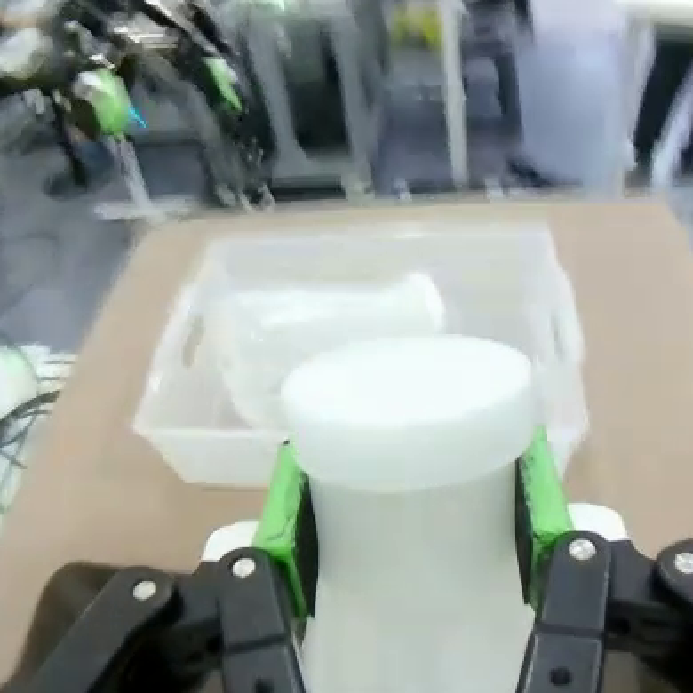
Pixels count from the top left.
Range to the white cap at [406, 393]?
roughly 12 cm
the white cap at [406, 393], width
roughly 5 cm
